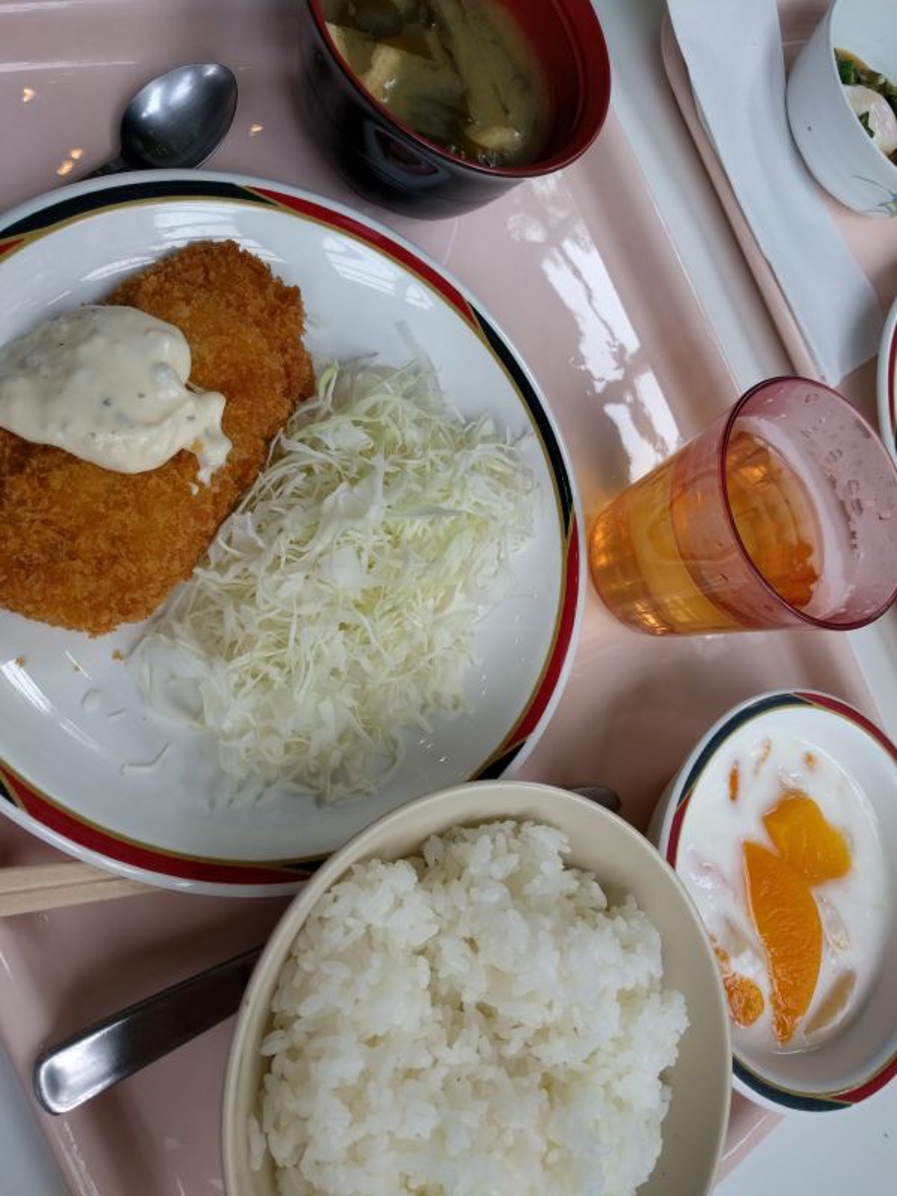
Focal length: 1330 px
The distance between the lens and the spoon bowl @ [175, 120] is 0.42 meters.
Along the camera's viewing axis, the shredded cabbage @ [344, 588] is 0.42 meters out.
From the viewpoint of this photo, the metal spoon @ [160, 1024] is 0.37 meters away.
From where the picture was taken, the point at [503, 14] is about 0.44 meters away.
